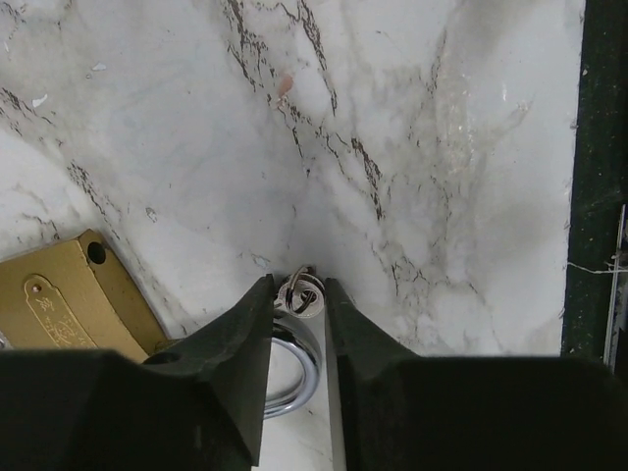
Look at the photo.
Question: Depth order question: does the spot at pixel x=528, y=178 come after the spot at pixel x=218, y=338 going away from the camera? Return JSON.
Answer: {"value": true}

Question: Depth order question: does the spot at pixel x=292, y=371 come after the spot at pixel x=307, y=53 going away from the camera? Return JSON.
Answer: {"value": true}

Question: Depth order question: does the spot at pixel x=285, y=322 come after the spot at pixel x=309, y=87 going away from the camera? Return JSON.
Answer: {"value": true}

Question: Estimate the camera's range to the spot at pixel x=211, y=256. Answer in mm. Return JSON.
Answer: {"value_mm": 149}

